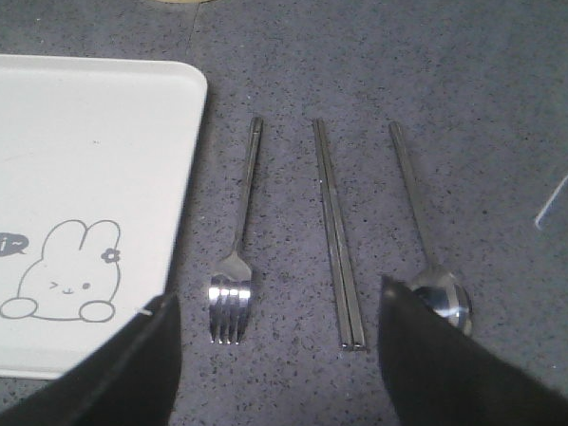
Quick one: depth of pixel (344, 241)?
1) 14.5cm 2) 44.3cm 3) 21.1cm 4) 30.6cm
4

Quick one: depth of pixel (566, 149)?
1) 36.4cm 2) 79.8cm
1

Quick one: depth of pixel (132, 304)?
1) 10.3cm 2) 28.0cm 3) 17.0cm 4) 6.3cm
2

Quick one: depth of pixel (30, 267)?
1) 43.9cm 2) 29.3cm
2

